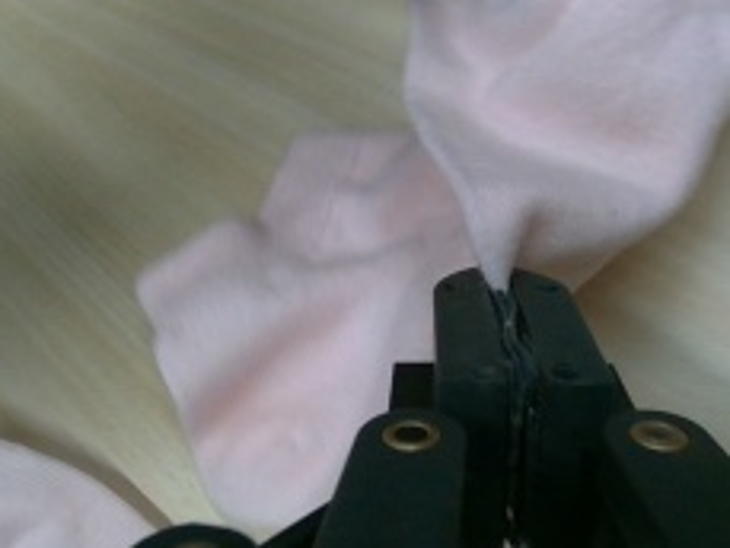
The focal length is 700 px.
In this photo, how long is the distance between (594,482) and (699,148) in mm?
52

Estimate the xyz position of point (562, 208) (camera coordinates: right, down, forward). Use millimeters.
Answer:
(28, -9, 96)

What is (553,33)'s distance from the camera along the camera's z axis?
0.098 meters

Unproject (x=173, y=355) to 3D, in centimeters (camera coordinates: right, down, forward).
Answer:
(-4.2, 1.8, 15.8)

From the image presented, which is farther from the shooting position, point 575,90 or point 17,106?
point 17,106

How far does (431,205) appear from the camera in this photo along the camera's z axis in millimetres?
143

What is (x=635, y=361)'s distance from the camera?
0.398 feet

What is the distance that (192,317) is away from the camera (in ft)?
0.526

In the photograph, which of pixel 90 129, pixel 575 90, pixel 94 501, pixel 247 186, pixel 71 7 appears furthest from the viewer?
pixel 71 7

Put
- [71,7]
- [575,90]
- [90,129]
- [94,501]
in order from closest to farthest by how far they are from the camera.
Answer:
[575,90] < [94,501] < [90,129] < [71,7]

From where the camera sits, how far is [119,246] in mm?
177

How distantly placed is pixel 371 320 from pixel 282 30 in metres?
0.092

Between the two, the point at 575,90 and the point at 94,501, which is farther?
the point at 94,501

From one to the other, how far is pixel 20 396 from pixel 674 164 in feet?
0.495

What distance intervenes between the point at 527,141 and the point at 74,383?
0.119m

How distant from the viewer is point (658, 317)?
0.404 feet

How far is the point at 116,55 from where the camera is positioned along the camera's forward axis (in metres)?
0.209

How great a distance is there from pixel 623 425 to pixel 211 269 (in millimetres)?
115

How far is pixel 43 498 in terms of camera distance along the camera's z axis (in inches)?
5.68

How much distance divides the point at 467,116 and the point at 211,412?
0.083 m

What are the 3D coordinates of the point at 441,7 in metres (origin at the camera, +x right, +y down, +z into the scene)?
(0.012, -0.042, 0.109)

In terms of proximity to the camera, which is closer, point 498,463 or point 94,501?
point 498,463

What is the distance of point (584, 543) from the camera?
0.074 metres
